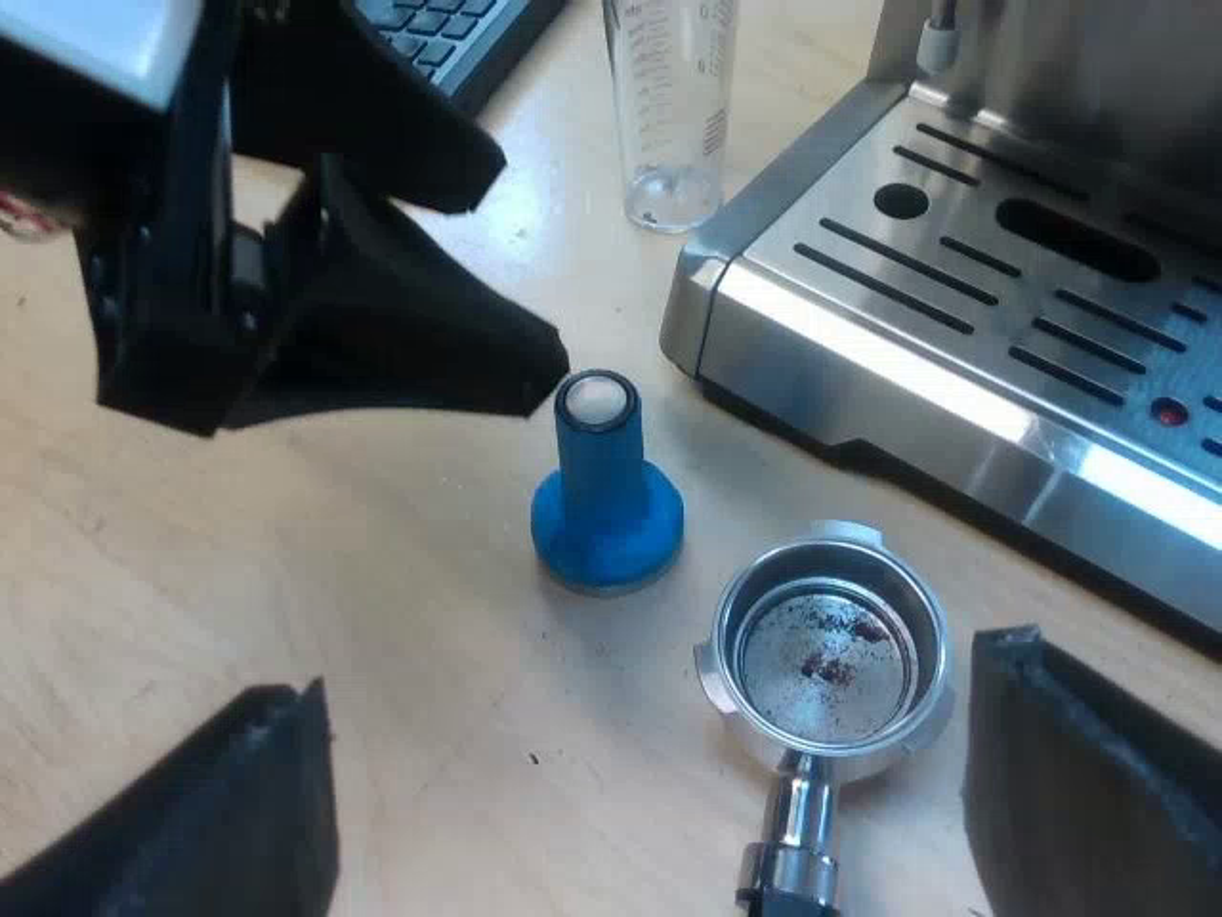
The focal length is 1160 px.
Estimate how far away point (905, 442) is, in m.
0.370
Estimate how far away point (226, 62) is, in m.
0.218
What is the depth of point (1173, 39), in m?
0.368
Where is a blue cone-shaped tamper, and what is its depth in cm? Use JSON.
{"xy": [604, 501], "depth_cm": 35.9}
